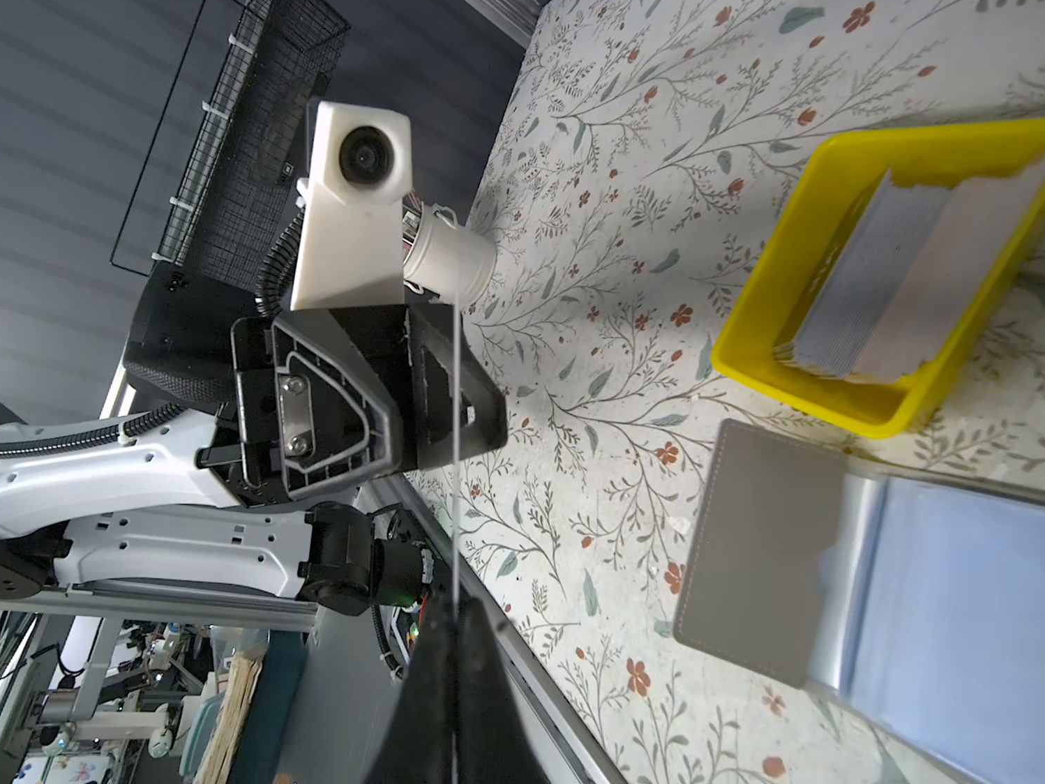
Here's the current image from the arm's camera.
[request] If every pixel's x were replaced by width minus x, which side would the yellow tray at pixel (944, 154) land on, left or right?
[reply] left
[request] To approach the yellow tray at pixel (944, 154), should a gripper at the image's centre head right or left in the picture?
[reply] right
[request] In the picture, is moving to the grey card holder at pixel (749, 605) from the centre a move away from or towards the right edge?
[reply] towards
